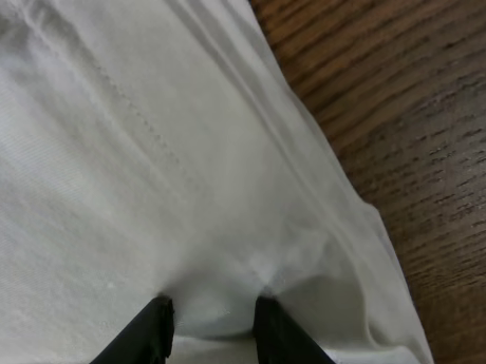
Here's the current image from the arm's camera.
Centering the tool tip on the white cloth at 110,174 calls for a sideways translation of 25 millimetres left.
